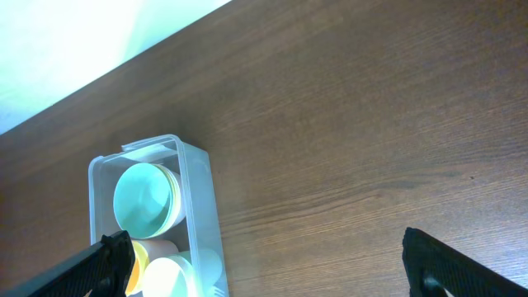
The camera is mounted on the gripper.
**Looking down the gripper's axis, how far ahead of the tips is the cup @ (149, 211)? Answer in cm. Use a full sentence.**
Along where the gripper points, the separation between its tips and the cup @ (149, 211) is 30.9 centimeters.

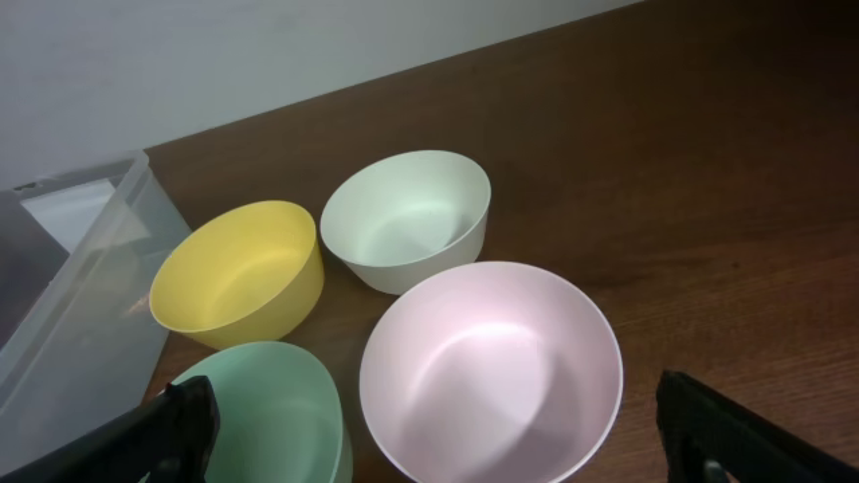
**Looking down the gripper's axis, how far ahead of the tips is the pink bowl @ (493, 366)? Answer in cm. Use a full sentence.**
Along where the gripper points, the separation between its tips and the pink bowl @ (493, 366) is 12.1 centimeters.

